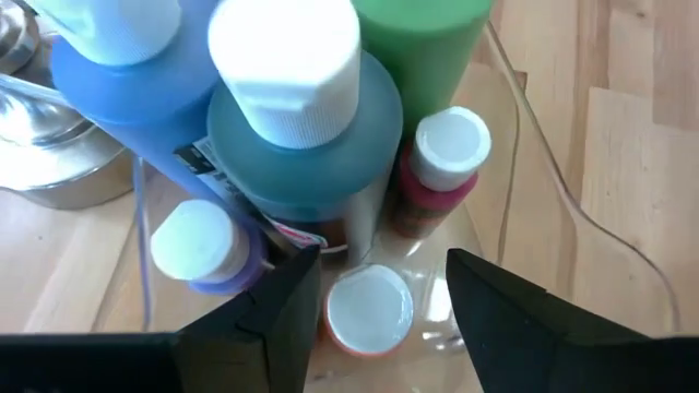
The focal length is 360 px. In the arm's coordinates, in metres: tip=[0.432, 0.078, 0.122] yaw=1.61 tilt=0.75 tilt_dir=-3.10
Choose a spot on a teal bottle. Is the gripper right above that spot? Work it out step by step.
Teal bottle: pixel (300, 142)
Where the gripper would land: (384, 264)
Error right in the picture: about -0.020 m
Error up in the picture: about 0.016 m
Picture right, in the arm's axes = (cos(yaw), sin(yaw)) = (cos(1.61), sin(1.61)) = (-0.039, 0.999)
Picture up, in the arm's axes = (-sin(yaw), cos(yaw)) = (-0.999, -0.039)
Move = error right * picture right + error up * picture up = -0.020 * (-0.039, 0.999) + 0.016 * (-0.999, -0.039) = (-0.015, -0.021) m
New position = tip + move = (0.432, 0.078) + (-0.015, -0.021) = (0.417, 0.057) m
Length of the move = sqrt((-0.015)^2 + (-0.021)^2) = 0.026 m
Lined up (within 0.02 m)? 0.026 >= 0.02, so no
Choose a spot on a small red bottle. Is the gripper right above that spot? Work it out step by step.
Small red bottle: pixel (438, 179)
Where the gripper would land: (384, 264)
Error right in the picture: about 0.022 m
Error up in the picture: about 0.033 m
Picture right, in the arm's axes = (cos(yaw), sin(yaw)) = (cos(1.61), sin(1.61)) = (-0.039, 0.999)
Picture up, in the arm's axes = (-sin(yaw), cos(yaw)) = (-0.999, -0.039)
Move = error right * picture right + error up * picture up = 0.022 * (-0.039, 0.999) + 0.033 * (-0.999, -0.039) = (-0.034, 0.021) m
New position = tip + move = (0.432, 0.078) + (-0.034, 0.021) = (0.398, 0.099) m
Length of the move = sqrt((-0.034)^2 + 0.021^2) = 0.040 m
Lined up (within 0.02 m)? 0.040 >= 0.02, so no
